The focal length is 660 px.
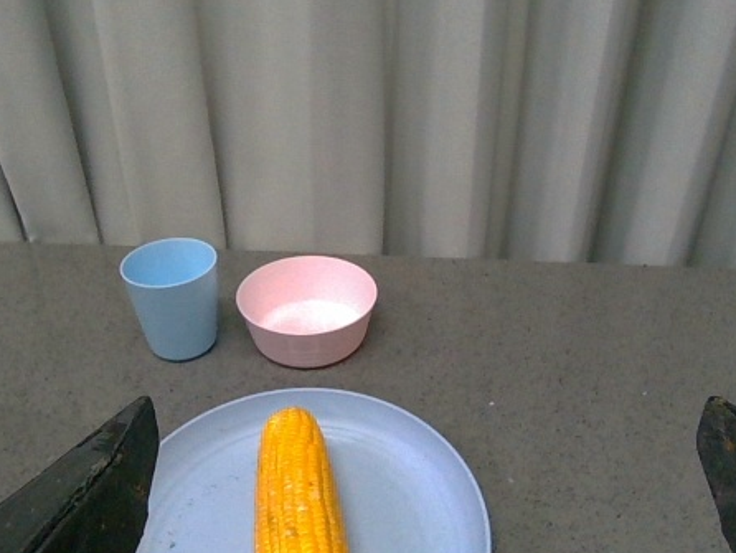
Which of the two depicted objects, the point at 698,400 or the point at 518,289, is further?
the point at 518,289

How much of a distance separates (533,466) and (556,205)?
0.319 metres

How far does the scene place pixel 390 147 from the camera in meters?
0.681

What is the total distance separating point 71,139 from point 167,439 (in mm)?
379

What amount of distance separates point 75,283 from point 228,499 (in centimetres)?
34.2

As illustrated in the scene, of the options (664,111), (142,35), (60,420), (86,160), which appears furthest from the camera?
(86,160)

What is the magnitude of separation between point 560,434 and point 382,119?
345 mm

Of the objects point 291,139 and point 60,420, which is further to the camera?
point 291,139

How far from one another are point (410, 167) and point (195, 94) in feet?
0.742

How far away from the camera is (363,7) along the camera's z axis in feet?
1.914

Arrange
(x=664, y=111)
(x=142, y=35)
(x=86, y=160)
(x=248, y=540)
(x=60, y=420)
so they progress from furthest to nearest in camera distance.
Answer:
(x=86, y=160) > (x=664, y=111) > (x=142, y=35) > (x=60, y=420) > (x=248, y=540)

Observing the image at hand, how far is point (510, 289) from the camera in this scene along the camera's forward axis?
662mm

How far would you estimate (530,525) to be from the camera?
417mm

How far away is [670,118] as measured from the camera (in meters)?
0.631

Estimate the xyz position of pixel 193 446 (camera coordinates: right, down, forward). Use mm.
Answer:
(-117, 115, 444)

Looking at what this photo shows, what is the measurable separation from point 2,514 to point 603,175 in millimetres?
686

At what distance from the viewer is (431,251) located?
28.54 inches

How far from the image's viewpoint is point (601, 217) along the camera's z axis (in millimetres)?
718

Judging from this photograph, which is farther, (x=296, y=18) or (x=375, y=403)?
(x=296, y=18)

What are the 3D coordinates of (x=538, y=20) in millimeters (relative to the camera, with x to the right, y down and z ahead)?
(161, -241, 615)

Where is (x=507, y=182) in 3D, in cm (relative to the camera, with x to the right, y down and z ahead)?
(15.0, -10.1, 70.7)

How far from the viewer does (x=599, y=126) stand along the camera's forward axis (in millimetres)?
634

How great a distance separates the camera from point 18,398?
1.692 feet
